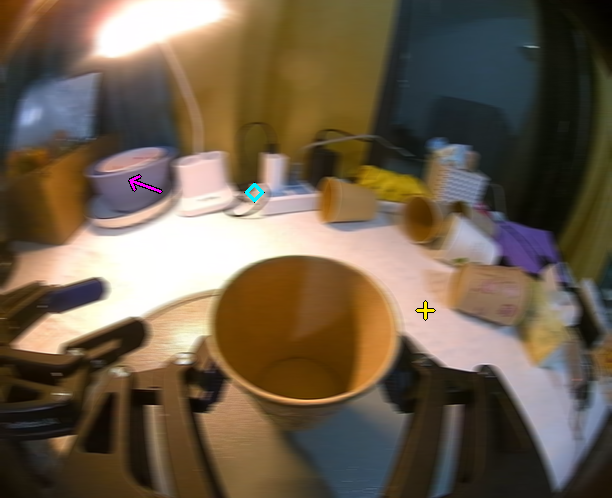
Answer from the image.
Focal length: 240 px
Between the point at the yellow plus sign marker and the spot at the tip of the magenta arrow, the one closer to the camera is the point at the yellow plus sign marker.
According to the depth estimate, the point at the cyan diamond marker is 0.38 m from the camera.
